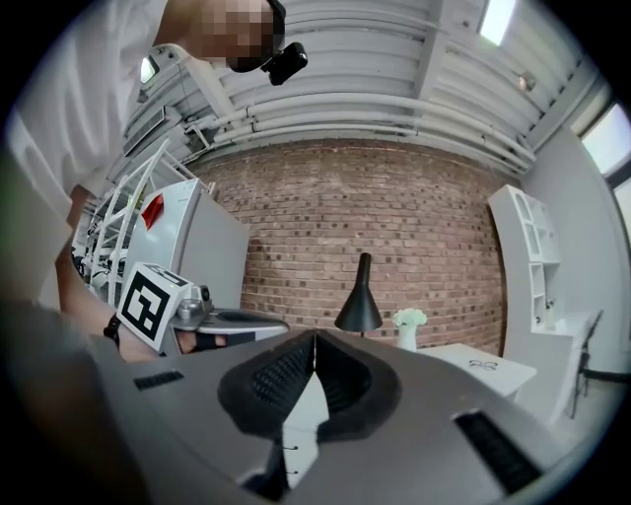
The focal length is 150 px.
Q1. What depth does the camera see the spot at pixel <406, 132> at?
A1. approximately 1090 millimeters

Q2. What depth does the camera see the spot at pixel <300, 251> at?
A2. approximately 1016 millimeters

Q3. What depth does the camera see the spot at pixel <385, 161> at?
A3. approximately 1171 millimeters

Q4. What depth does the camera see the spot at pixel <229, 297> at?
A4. approximately 790 millimeters

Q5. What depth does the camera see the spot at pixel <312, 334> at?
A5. approximately 102 millimeters

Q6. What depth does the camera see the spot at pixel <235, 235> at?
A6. approximately 844 millimeters

